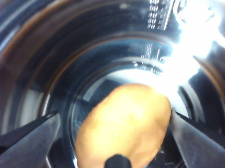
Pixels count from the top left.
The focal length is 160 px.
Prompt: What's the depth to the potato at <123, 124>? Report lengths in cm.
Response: 10.0 cm.

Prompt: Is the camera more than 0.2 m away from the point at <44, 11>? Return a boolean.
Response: False

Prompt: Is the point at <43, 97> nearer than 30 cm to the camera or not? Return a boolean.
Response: True

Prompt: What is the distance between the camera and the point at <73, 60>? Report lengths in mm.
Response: 161 mm.

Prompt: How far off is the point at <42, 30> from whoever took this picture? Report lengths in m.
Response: 0.125 m.

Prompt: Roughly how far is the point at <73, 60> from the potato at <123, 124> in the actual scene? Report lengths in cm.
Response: 9.2 cm.

